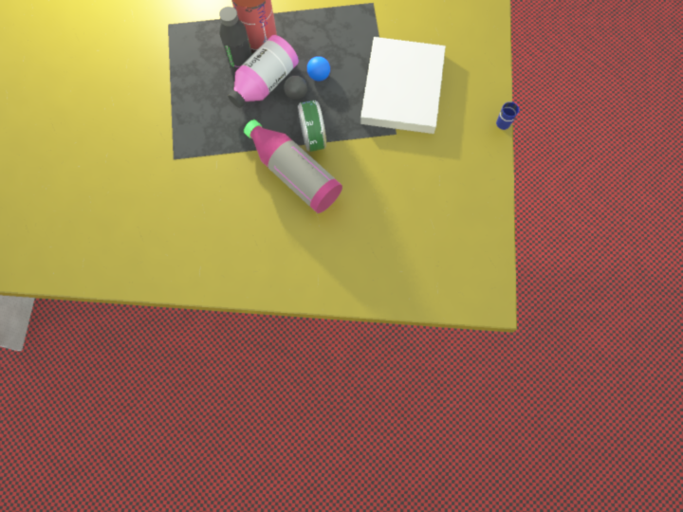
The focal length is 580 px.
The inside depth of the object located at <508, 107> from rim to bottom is 4.6cm.
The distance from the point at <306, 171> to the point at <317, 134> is 6.8cm.
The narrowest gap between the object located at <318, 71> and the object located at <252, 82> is 1.8cm.
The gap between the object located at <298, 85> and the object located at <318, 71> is 1.6cm.
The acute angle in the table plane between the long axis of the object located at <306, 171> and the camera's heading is 45°.
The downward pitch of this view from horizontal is 72°.
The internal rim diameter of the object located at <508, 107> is 2.8cm.
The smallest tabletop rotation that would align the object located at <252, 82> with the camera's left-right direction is 51°.
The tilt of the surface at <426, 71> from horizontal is 0°.
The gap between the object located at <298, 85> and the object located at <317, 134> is 3.6cm.
